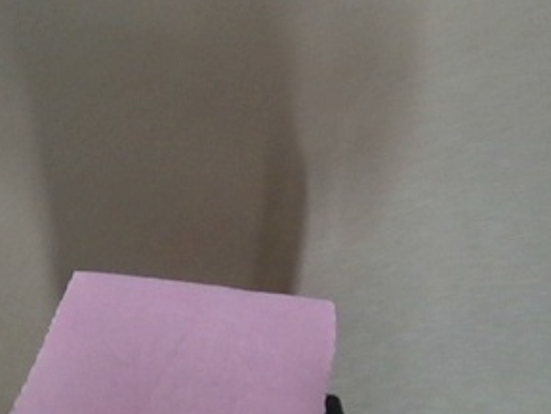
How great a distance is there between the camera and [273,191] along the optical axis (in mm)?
206

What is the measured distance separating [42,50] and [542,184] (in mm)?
139

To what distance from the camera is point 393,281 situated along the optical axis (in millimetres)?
212

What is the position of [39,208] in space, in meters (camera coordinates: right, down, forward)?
(-0.069, 0.001, 0.212)

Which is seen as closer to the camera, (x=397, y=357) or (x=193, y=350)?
(x=193, y=350)

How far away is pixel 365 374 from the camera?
0.727 ft

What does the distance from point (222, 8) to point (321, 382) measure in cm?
10.1

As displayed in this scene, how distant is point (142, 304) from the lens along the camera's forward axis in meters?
0.155

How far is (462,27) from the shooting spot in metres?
0.189

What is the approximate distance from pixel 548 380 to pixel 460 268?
0.043m

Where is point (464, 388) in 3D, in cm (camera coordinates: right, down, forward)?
(5.5, 5.3, 22.1)

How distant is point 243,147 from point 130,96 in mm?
34

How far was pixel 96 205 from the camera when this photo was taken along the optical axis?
8.28 inches

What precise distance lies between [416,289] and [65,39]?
0.119 metres

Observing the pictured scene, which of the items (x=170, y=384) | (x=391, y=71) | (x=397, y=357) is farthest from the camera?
(x=397, y=357)

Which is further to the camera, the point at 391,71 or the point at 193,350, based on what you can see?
the point at 391,71

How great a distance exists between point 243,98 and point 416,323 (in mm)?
81

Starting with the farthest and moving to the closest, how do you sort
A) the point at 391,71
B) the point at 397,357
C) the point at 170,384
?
the point at 397,357 > the point at 391,71 > the point at 170,384

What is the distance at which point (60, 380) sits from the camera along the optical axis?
0.136 m

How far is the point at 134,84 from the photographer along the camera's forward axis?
0.199 meters

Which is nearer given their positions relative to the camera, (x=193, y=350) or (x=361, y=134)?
(x=193, y=350)

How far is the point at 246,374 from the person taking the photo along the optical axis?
14.1 centimetres

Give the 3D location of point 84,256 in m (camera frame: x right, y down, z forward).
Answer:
(-0.056, 0.015, 0.216)
